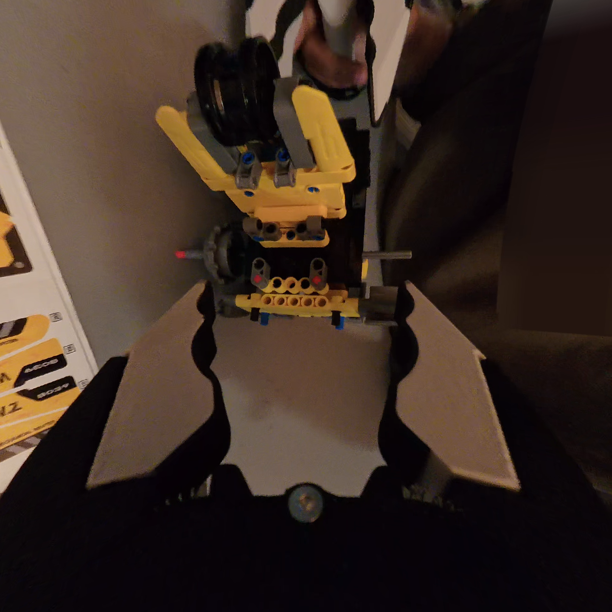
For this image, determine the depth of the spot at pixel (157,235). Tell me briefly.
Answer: 20.0 cm from the camera.
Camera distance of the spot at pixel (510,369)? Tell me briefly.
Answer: Approximately 29.7 cm.
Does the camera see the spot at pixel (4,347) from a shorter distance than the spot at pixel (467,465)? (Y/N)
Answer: N.
